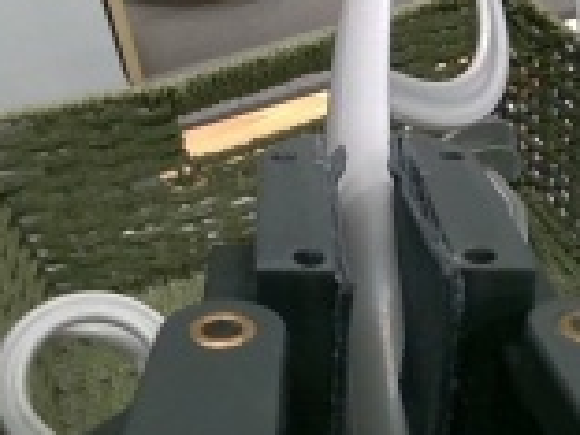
Tell me the distance from the viewpoint to the spot at (221, 317). A rough figure will do. Say it as you would aloud.
Answer:
Seven centimetres.
is the spot at (46, 202) further away than 80 centimetres from cam
(yes/no)
Answer:
No.
Can you tell me whether the spot at (46, 180) or the spot at (533, 384) is closer to the camera?
Answer:
The spot at (533, 384).
So which is further, the spot at (120, 280) or the spot at (288, 254)?
Answer:
The spot at (120, 280).
